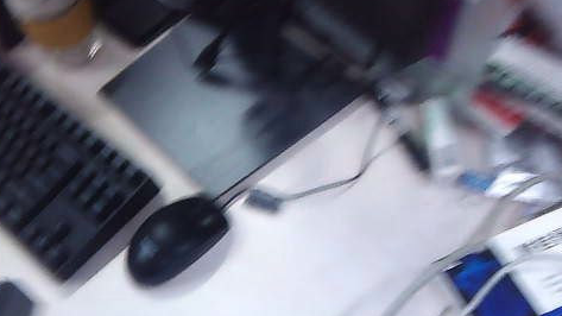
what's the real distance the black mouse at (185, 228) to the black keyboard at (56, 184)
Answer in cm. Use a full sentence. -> In the real scene, the black mouse at (185, 228) and the black keyboard at (56, 184) are separated by 14.8 centimetres, point to point.
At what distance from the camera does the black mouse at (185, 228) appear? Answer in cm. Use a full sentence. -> The distance between the lens and the black mouse at (185, 228) is 51.6 centimetres.
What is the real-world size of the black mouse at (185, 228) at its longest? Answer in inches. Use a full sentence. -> From one end to the other, the black mouse at (185, 228) is roughly 4.1 inches.
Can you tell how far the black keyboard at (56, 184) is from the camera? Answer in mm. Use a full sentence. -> The range from the camera to the black keyboard at (56, 184) is 554 millimetres.
